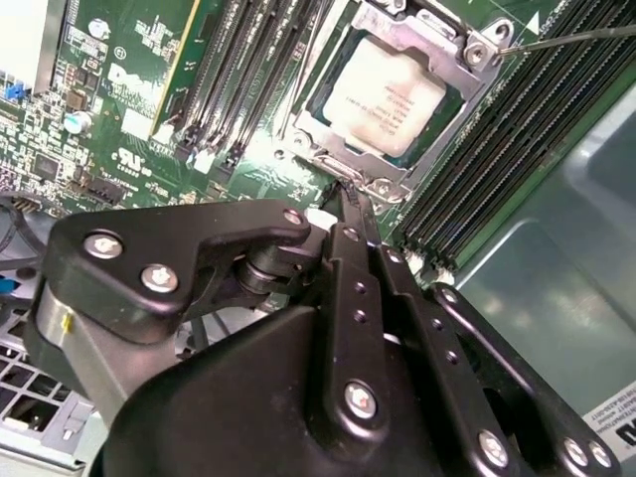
Depth estimate for point [225, 207], please.
Approximately 4.1 inches.
What distance separates the cpu @ [394, 100] from the camera?
I'd say 6.7 inches.
Find the difference in distance from the camera, point [510, 214] versus point [614, 290].
About 2.6 inches further away.
What distance is point [577, 48] from the camera at?
I'd say 6.4 inches.
Report the point-to-point distance between point [577, 48] and point [510, 214].
They're about 3.1 inches apart.
I wonder if point [173, 360] is further away from the camera than point [316, 41].
No.
Estimate the camera's range to point [283, 416].
The depth is 2.5 inches.
What is the Euclidean distance between the cpu @ [394, 100] and point [225, 207]?
They're about 4.0 inches apart.
